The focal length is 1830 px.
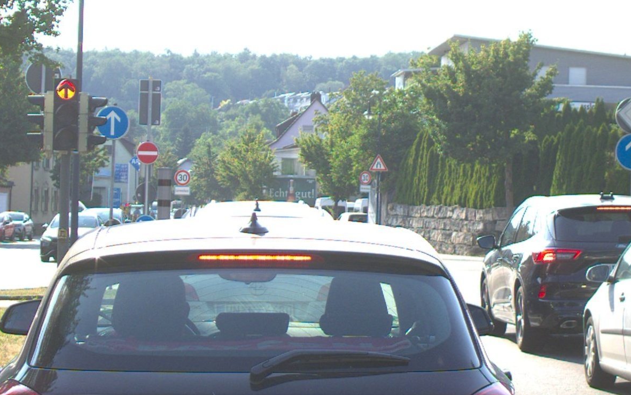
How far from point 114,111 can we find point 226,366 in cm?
2747

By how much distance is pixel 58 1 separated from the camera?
17121mm

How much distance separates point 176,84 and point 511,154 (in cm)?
1552

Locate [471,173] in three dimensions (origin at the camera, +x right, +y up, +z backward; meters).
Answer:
(6.13, 0.93, -72.27)

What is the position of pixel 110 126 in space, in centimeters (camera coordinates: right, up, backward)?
(-364, 125, -3243)

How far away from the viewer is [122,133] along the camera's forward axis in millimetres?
32725

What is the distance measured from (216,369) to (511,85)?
56.4 metres

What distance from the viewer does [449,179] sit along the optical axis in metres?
76.2

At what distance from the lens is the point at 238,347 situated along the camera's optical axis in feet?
17.8

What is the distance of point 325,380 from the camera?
493cm

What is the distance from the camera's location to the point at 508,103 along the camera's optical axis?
61136 mm

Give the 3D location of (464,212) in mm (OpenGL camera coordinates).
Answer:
(5811, -591, -71826)

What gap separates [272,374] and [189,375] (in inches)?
9.2

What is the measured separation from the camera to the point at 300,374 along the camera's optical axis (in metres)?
4.92

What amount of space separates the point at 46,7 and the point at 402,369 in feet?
40.6

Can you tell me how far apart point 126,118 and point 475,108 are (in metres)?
30.1

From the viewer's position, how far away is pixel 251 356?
5.30 meters

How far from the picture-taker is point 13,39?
16.9 metres
